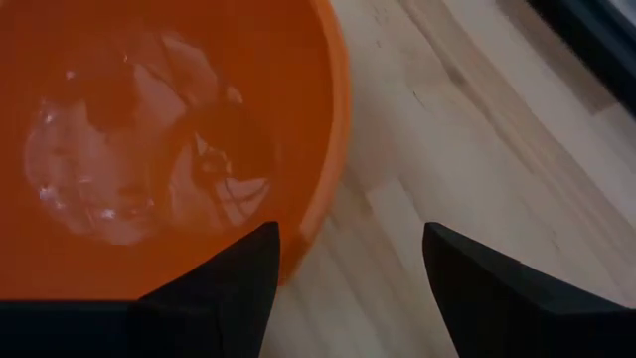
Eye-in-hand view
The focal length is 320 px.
Am I to the right of the orange bowl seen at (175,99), meaning I should slide left? -> yep
What vertical correction in the tool frame aligns the tool tip with the orange bowl? -> 0.033m up
If the hand keeps moving straight where it points, how far until the fingertips are level with the orange bowl? -> ~0.106m
